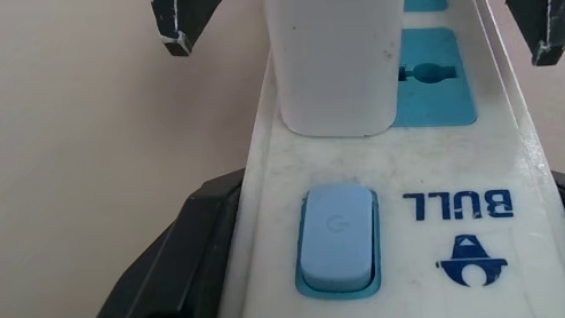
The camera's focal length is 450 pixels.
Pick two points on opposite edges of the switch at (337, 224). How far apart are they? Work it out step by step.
True span ≈ 2.0 cm
Edges: (337, 182), (337, 297)
Span in the image = 297 - 182 = 115 px
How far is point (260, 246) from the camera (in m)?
0.073
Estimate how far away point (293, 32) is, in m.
0.075
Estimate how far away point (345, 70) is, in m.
0.080
